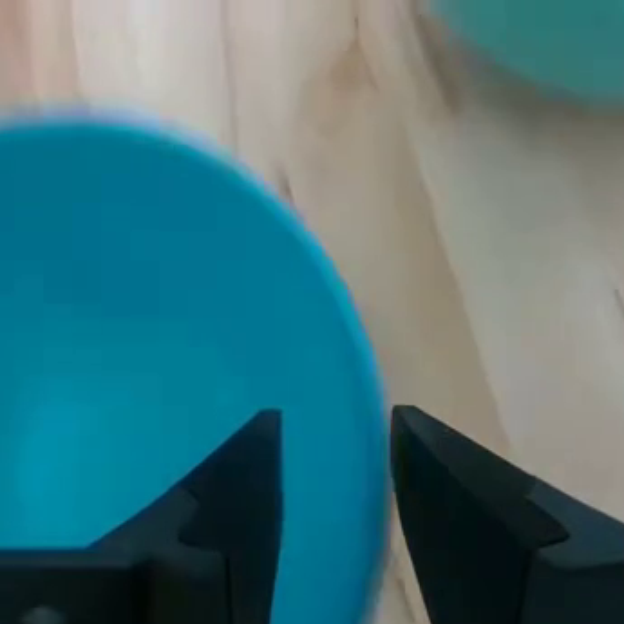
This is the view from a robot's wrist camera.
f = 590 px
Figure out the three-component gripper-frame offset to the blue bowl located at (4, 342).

Left 8.2 cm, up 0.1 cm and forward 4.5 cm

